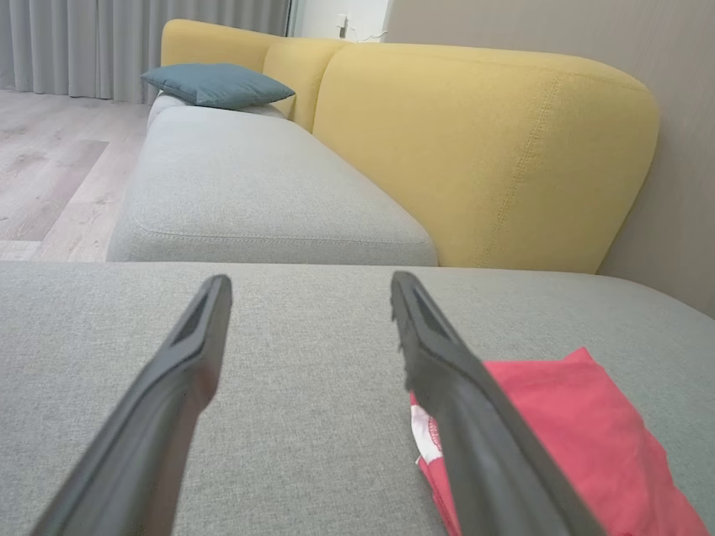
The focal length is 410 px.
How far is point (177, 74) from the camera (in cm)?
165.9
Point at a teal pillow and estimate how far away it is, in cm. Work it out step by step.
Pixel: (220, 86)
Edges: (154, 86), (286, 86)
Size in pixels = 286 - 154 = 132 px
Actual size ≈ 55.4 cm
Distance from the camera = focal length * actual size / size in pixels = 410 * 55.4 / 132 = 172.1 cm
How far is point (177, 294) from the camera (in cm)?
39.2
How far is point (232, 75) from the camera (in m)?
1.717
